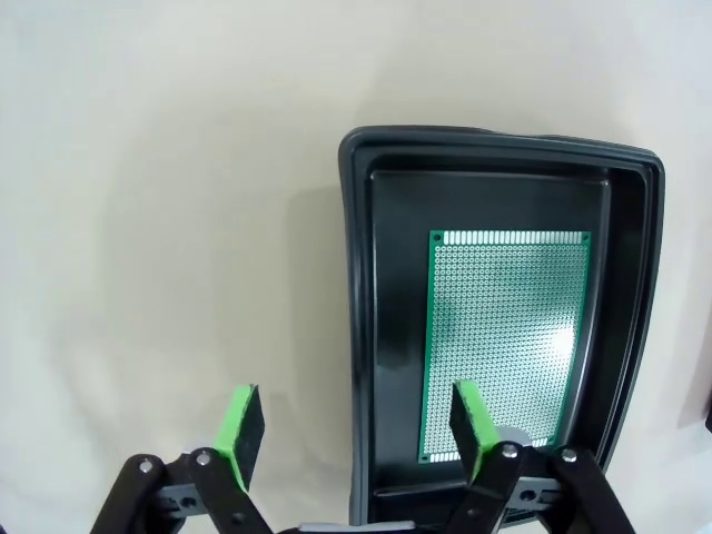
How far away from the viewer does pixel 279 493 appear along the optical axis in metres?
0.19

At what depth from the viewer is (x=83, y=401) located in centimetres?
17.6

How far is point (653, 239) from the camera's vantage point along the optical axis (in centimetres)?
14.2

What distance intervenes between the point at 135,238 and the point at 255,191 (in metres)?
0.06

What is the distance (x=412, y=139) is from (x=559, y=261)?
95 mm

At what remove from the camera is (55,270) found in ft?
0.52

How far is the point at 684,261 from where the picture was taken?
6.91 inches

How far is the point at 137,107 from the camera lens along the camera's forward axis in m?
0.14

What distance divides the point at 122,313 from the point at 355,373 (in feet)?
0.37

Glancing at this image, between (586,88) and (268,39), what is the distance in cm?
14.3

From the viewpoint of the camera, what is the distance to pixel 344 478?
0.19 metres

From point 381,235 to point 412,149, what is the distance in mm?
43

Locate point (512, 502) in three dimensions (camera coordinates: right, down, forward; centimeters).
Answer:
(4.1, 6.1, 8.9)

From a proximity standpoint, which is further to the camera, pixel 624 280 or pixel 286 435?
pixel 286 435

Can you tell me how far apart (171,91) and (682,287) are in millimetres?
283

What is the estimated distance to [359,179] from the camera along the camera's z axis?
129 millimetres

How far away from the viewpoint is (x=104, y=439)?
0.18 meters

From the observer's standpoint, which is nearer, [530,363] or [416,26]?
[416,26]

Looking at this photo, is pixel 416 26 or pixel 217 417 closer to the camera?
pixel 416 26

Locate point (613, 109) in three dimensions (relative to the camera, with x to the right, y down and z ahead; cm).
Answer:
(12.4, -7.8, 15.4)

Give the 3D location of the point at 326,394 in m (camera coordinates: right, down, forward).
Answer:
(-0.014, 0.057, 0.180)
